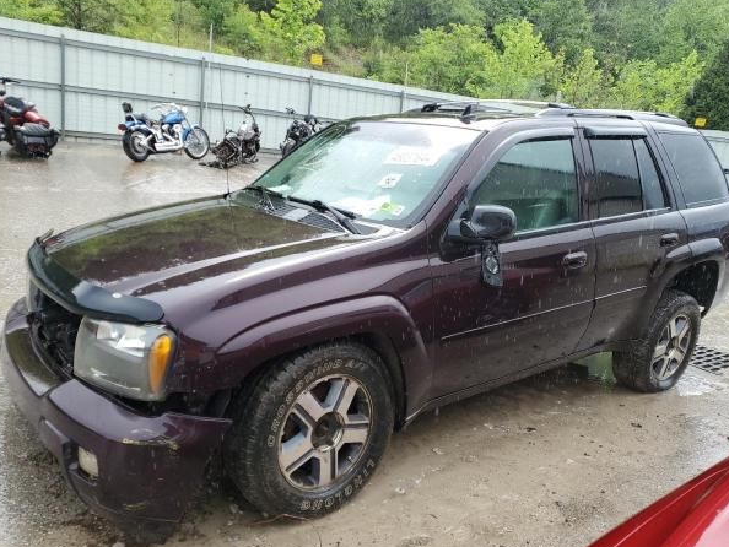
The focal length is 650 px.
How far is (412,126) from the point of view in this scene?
12.2ft

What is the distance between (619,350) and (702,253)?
91 cm

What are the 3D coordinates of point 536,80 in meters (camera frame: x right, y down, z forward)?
(8.63, -9.67, 32.73)

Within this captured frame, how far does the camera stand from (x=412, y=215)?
10.2ft

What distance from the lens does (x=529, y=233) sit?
3.45 m

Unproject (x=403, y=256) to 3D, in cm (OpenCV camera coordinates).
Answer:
(17, -7, 293)

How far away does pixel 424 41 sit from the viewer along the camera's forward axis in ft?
128

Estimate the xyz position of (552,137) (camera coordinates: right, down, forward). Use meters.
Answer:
(1.06, -0.76, 3.68)

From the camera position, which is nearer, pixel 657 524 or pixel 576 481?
pixel 657 524

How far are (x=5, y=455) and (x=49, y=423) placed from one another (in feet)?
2.74

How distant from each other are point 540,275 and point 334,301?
1.32 m

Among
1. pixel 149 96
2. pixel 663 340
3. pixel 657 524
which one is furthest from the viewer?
pixel 149 96

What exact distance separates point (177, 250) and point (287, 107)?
15.0 m

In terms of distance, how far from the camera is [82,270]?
2.67 meters

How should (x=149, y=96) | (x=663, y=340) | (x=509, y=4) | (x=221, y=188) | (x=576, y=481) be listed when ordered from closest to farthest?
(x=576, y=481) → (x=663, y=340) → (x=221, y=188) → (x=149, y=96) → (x=509, y=4)

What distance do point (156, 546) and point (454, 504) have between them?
52.8 inches

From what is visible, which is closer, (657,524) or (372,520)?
(657,524)

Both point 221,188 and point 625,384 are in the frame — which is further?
point 221,188

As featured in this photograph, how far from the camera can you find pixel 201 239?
298 centimetres

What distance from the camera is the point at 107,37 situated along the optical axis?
14.4 meters

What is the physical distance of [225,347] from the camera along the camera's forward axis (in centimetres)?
238

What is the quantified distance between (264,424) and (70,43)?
13.9 metres

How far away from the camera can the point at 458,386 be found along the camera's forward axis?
10.8ft
